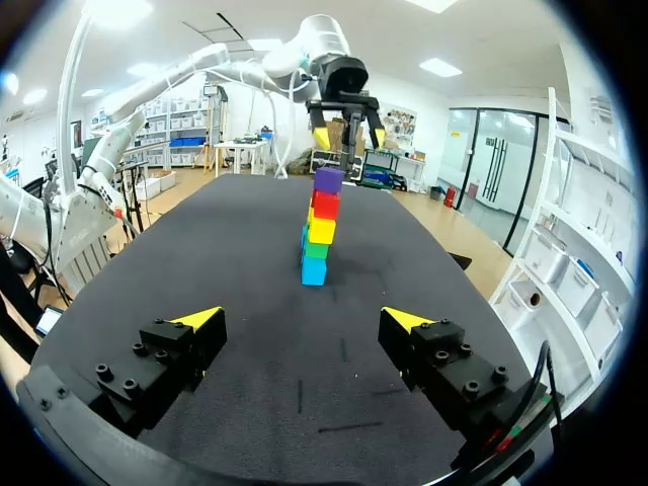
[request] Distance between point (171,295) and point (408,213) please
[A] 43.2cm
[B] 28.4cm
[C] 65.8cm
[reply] [C]
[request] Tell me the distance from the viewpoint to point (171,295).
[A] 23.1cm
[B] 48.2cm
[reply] [A]
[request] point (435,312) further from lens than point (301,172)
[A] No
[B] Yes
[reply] [A]
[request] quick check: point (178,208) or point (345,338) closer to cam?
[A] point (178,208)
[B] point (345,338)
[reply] [B]
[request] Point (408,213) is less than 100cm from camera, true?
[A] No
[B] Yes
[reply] [B]
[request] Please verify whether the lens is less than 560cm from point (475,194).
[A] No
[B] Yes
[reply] [B]
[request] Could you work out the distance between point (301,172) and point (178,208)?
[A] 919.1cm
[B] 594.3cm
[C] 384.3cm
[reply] [C]
